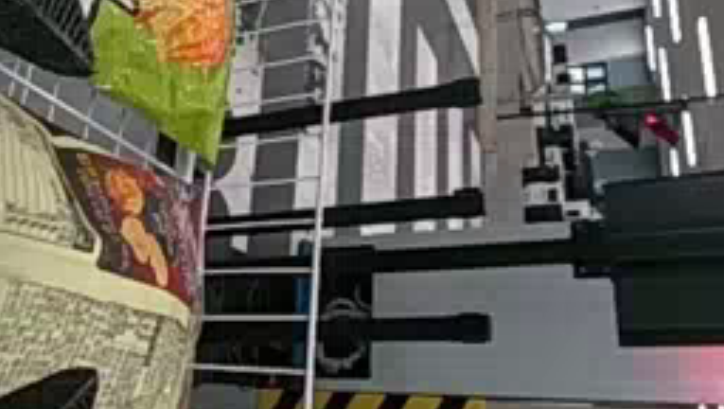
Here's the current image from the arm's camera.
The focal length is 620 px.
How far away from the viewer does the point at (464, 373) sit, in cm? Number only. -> 195.7
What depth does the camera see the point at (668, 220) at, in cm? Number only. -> 122.9
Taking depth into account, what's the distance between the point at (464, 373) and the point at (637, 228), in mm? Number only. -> 911
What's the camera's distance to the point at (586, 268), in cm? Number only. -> 118.1
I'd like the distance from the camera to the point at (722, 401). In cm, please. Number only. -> 171.2
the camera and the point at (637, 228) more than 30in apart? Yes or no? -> yes
